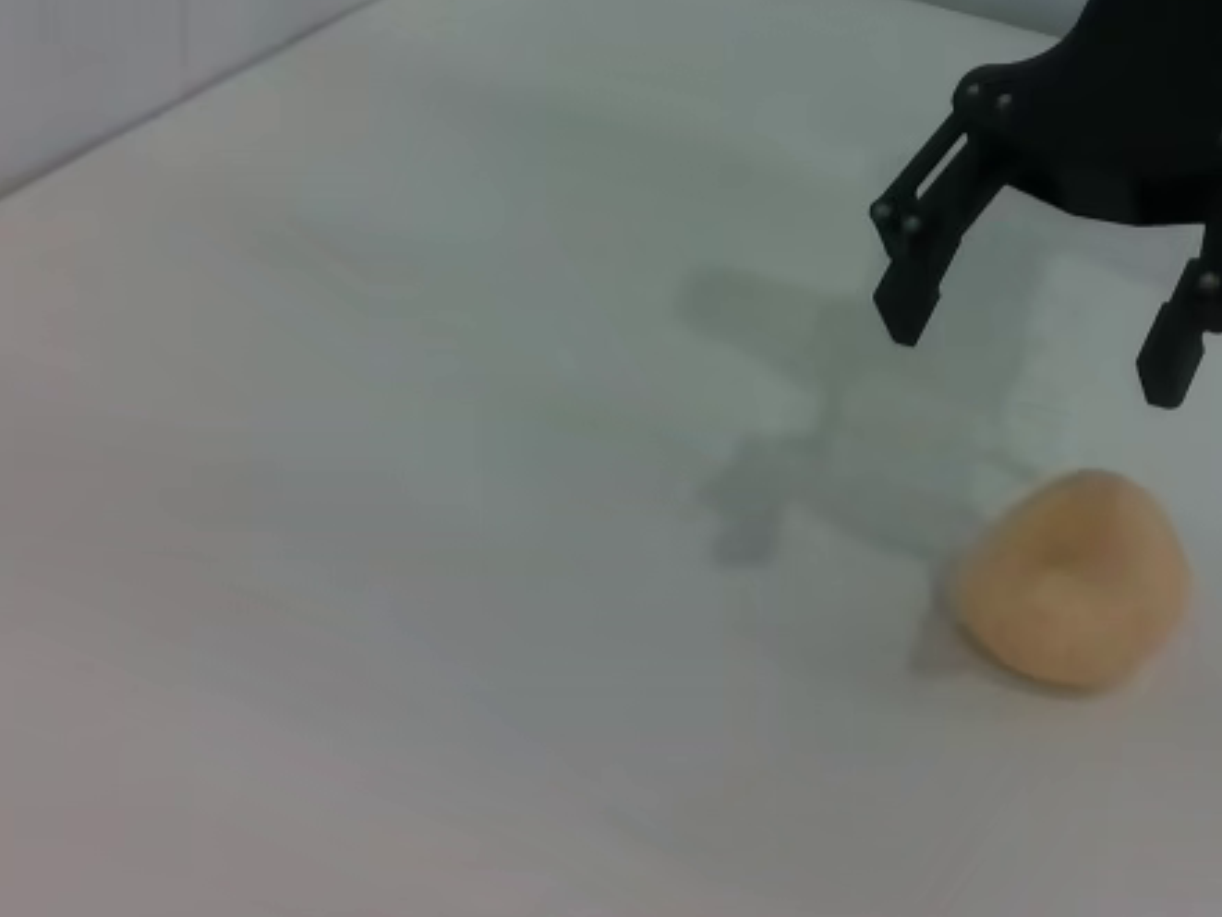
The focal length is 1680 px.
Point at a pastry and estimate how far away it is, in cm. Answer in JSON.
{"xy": [1073, 577], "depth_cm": 47.0}
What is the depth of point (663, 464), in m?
0.53
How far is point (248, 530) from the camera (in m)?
0.47
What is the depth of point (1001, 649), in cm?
47.9
